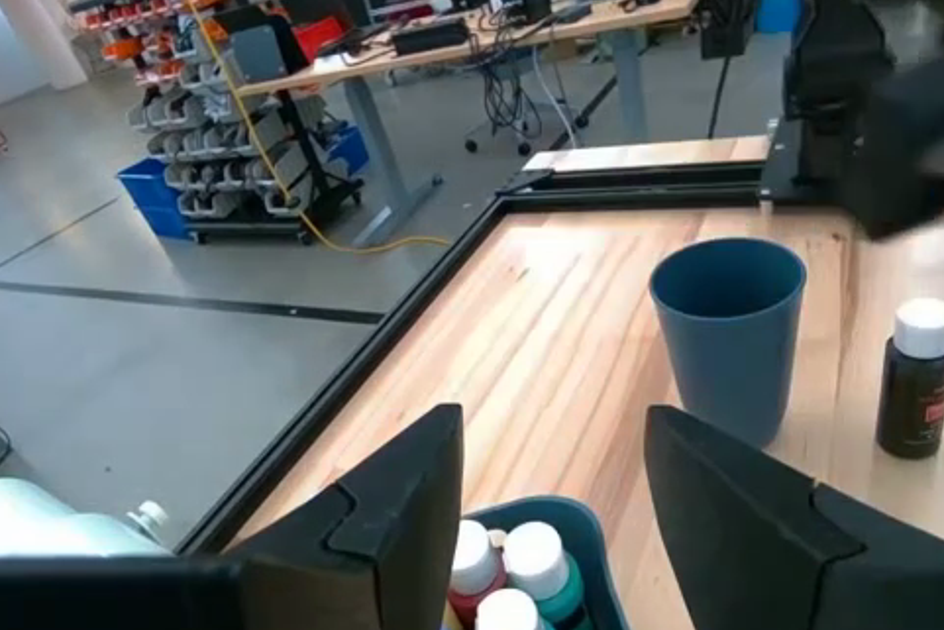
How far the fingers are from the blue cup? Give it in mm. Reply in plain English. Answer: The gap from the gripper tips to the blue cup is around 268 mm.
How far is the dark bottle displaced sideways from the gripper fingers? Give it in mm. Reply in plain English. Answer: The left/right displacement of the dark bottle relative to the tool tip is 223 mm to the right.
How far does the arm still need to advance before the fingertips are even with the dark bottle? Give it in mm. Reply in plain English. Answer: Ignoring sideways offset, the dark bottle is ahead of the fingertips along the approach axis by 225 mm.
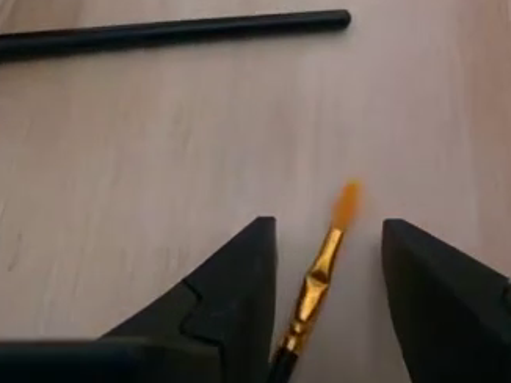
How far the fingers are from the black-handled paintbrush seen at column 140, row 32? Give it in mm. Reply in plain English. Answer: The gap from the gripper tips to the black-handled paintbrush seen at column 140, row 32 is around 76 mm.
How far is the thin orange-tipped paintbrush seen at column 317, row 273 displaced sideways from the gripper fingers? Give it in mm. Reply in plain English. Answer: The left/right displacement of the thin orange-tipped paintbrush seen at column 317, row 273 relative to the tool tip is 3 mm to the left.
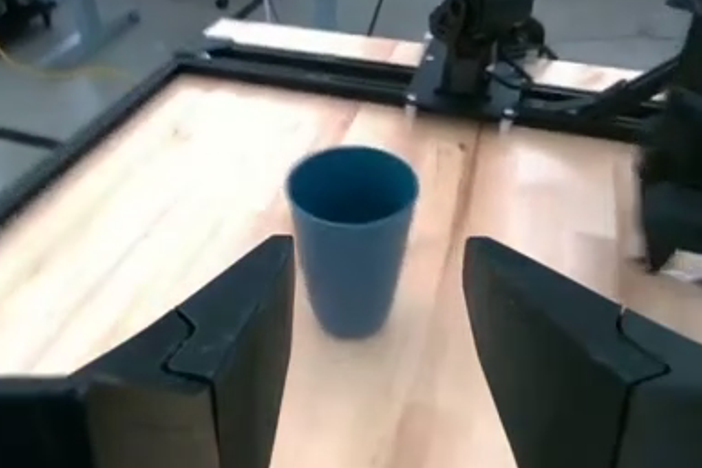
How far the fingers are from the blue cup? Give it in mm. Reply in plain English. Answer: The gap from the gripper tips to the blue cup is around 253 mm.
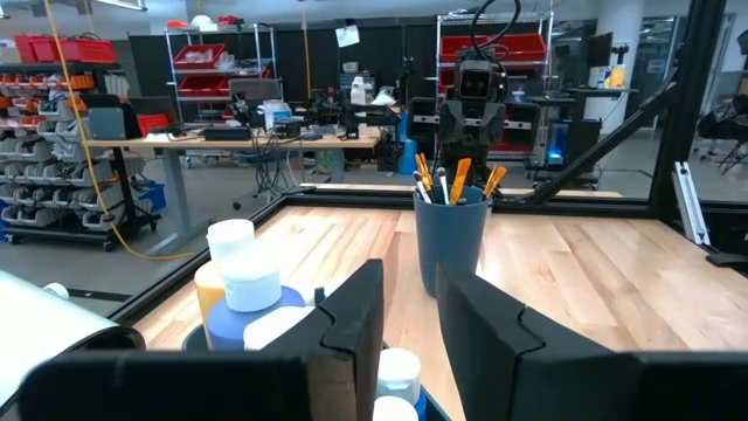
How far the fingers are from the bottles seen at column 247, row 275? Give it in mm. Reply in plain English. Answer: The gap from the gripper tips to the bottles seen at column 247, row 275 is around 147 mm.
